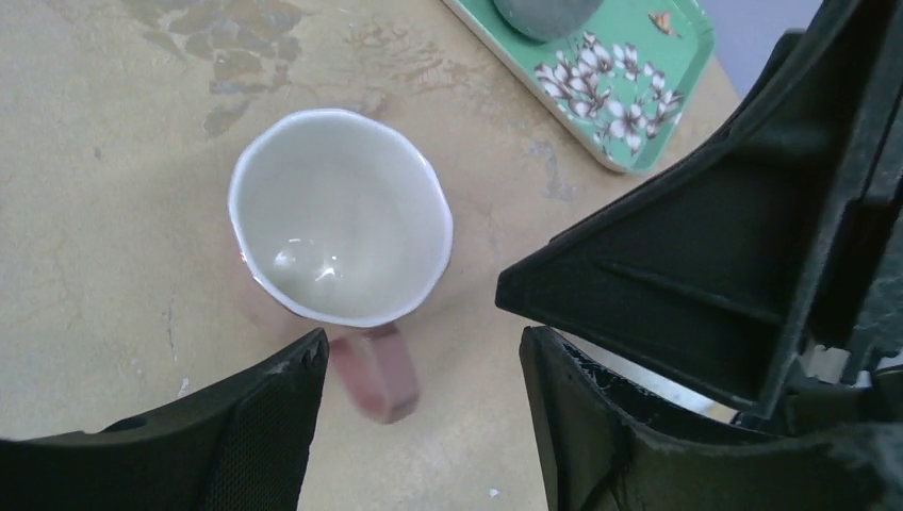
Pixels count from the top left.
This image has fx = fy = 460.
Suppose you drive the end effector forward by 3 cm. Would you still come up short of the mug seen at <306, 197>? (Y/N)
Y.
Identify whether the mug seen at <306, 197> is left or right of the gripper in the image.
Left.
How far is the tray seen at <612, 77> in front of your fingers, counting only the gripper's forward direction in cm?
34.6 cm.
Does the tray seen at <612, 77> sit on the left-hand side of the gripper in this picture? (Y/N)
N.
